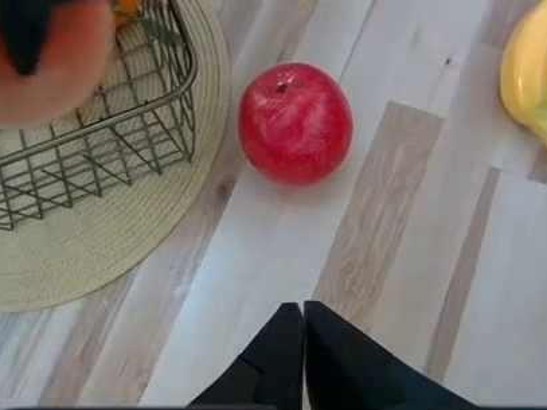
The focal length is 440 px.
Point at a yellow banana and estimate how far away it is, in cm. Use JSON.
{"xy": [534, 73], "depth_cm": 31.4}
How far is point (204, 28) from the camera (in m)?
0.376
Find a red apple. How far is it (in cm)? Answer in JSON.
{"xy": [296, 125], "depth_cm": 28.0}
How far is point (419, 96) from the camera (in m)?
0.348
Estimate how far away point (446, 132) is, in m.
0.341
